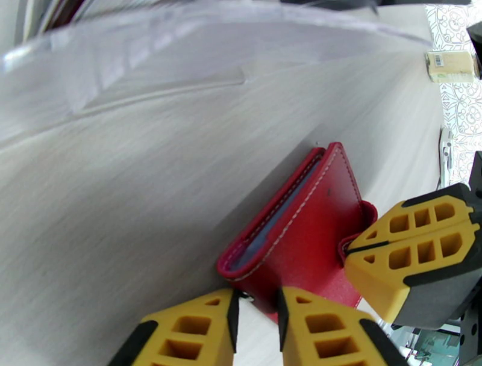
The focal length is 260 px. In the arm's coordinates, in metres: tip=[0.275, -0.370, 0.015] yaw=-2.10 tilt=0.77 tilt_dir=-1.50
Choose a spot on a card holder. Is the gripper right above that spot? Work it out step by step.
Card holder: pixel (304, 250)
Going straight down, the gripper lands at: (254, 304)
Offset right in the image ~ 0.018 m
Offset up in the image ~ 0.021 m
Image right, in the arm's axes = (cos(yaw), sin(yaw)) = (cos(-2.10), sin(-2.10)) = (-0.505, -0.863)
Image up, in the arm's axes = (-sin(yaw), cos(yaw)) = (0.863, -0.505)
Move = offset right * image right + offset up * image up = 0.018 * (-0.505, -0.863) + 0.021 * (0.863, -0.505) = (0.009, -0.026) m
Goal = tip + move = (0.275, -0.370) + (0.009, -0.026) = (0.284, -0.396) m
Distance to move = sqrt(0.009**2 + (-0.026)**2) = 0.028 m
Lined up (within 0.02 m)? 0.028 >= 0.02, so no
